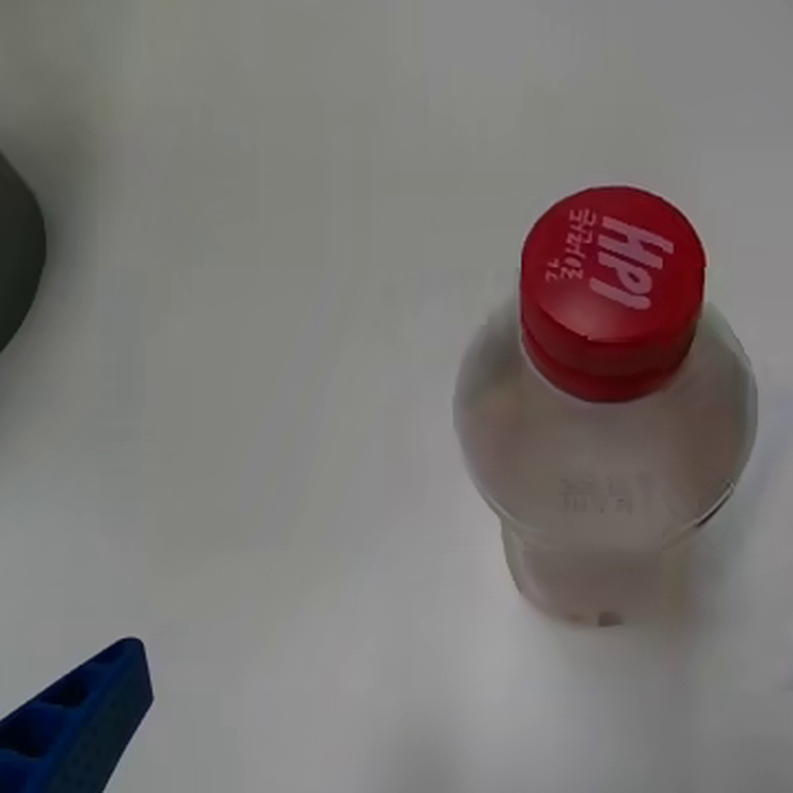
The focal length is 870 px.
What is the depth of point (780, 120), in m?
0.388
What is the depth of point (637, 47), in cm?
41.1
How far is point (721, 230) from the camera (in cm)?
37.3
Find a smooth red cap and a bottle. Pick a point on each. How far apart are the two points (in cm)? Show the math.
Smooth red cap: at (597, 292), depth ~ 13.8 cm
Bottle: at (608, 405), depth ~ 15.8 cm
Difference across the image ~ 1.8 cm
Depth difference = 15.8 - 13.8 = 2.0 cm
Distance = sqrt(difference across the image**2 + depth difference**2) = sqrt(1.8**2 + 2.0**2) = 2.7 cm
